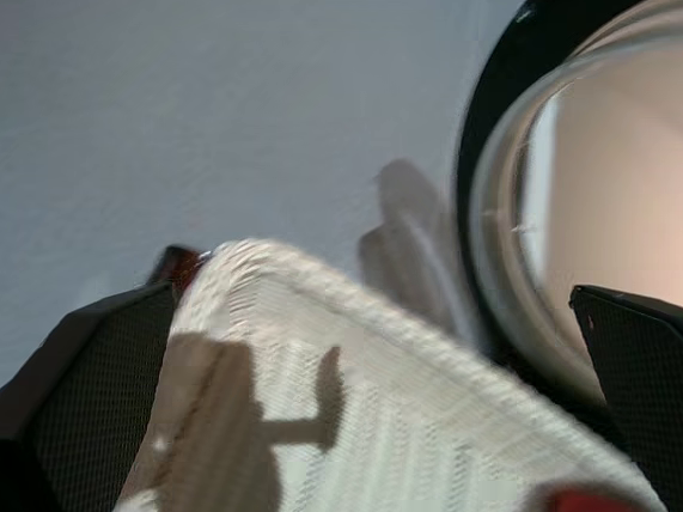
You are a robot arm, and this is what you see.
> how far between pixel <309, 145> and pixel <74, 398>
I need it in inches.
29.5 inches
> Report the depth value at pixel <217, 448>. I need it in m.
0.257 meters
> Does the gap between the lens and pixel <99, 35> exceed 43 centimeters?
yes
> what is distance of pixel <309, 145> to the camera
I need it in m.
0.789 meters
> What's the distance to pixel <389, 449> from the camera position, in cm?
30.0 centimeters
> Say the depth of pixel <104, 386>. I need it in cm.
7.8 centimeters
